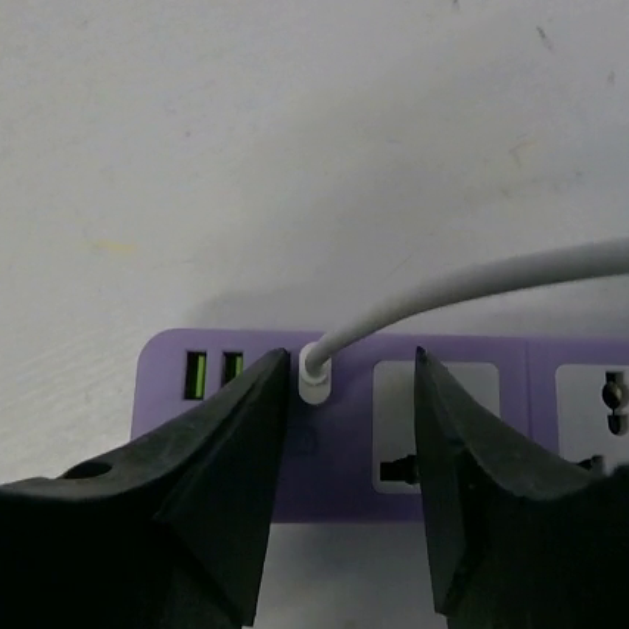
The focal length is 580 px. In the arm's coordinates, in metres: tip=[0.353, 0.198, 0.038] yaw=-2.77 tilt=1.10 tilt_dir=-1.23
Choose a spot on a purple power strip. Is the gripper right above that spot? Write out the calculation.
Purple power strip: at (326, 473)
Going straight down, the gripper lands at: (348, 374)
Gap right in the picture ~ -0.006 m
Gap up in the picture ~ -0.028 m
Picture right, in the arm's axes = (cos(yaw), sin(yaw)) = (cos(-2.77), sin(-2.77)) = (-0.932, -0.363)
Picture up, in the arm's axes = (-sin(yaw), cos(yaw)) = (0.363, -0.932)
Move = gap right * picture right + gap up * picture up = -0.006 * (-0.932, -0.363) + (-0.028) * (0.363, -0.932) = (-0.005, 0.028) m
New position = tip + move = (0.353, 0.198) + (-0.005, 0.028) = (0.348, 0.226) m
Length of the move = sqrt((-0.005)**2 + 0.028**2) = 0.028 m
Lined up (within 0.02 m)? 0.028 >= 0.02, so no
